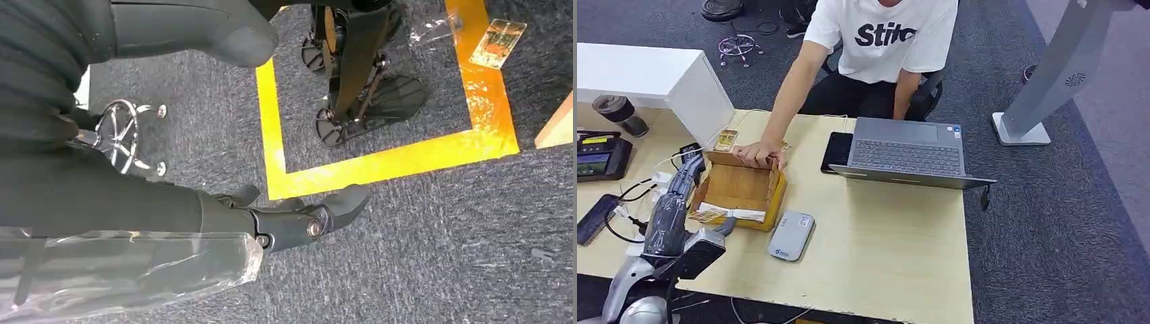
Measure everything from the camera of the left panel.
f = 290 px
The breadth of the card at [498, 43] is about 5.4 cm.
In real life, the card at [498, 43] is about 8.6 cm long.
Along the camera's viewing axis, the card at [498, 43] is 51.3 cm out.
